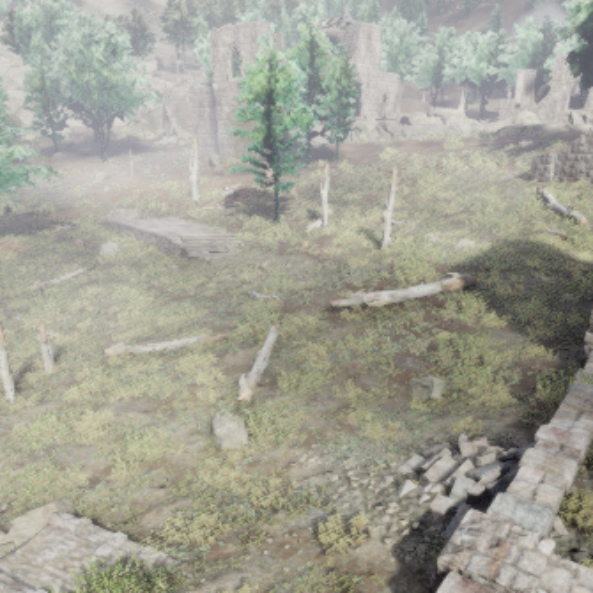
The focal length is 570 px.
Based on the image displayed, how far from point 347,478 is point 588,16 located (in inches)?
1556

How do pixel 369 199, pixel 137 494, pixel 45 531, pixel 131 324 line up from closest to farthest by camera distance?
pixel 45 531 → pixel 137 494 → pixel 131 324 → pixel 369 199

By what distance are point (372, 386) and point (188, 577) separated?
302 inches

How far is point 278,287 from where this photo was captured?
24.1 m

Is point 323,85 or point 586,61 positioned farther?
point 323,85

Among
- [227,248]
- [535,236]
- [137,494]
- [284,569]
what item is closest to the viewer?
[284,569]

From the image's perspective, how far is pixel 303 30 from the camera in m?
49.1

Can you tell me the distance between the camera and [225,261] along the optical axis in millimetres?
31194

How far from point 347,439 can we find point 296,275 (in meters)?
14.4

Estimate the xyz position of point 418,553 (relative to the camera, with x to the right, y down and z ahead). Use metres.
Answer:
(2.02, 4.23, 8.65)

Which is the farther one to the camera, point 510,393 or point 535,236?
point 535,236

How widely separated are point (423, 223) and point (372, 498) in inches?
925

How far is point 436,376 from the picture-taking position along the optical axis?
1571cm

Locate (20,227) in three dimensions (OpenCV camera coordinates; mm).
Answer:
(-20381, -4671, 44945)

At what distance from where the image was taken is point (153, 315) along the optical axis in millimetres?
23639

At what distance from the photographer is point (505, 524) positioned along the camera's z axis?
7713mm

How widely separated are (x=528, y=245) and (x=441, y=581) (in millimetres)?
19733

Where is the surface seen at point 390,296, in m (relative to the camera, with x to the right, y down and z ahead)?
(3.32, 0.11, 20.05)

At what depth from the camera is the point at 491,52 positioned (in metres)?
84.6

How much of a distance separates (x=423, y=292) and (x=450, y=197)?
1703 cm

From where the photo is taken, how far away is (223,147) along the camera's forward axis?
61948mm

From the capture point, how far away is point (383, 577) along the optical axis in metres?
8.28

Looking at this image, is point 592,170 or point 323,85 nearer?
point 592,170
